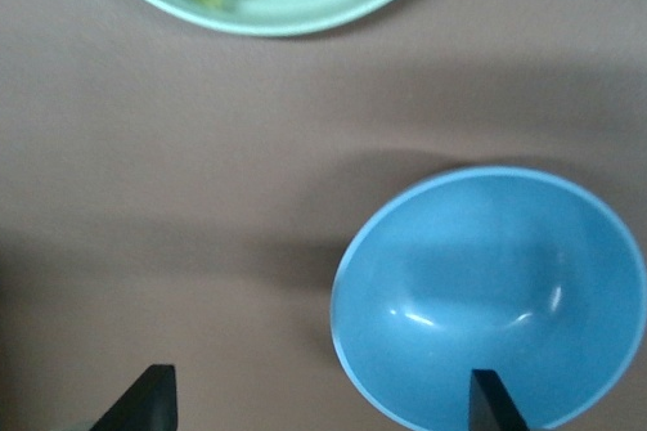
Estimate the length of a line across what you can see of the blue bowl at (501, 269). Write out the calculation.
True size ≈ 13.5 cm
Opposite edges: (331, 325), (646, 277)
Size in the image = √((646 - 331)² + (325 - 277)²) = 319 px
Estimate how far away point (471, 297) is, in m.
0.270
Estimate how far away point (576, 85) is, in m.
0.236
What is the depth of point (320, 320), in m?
0.284
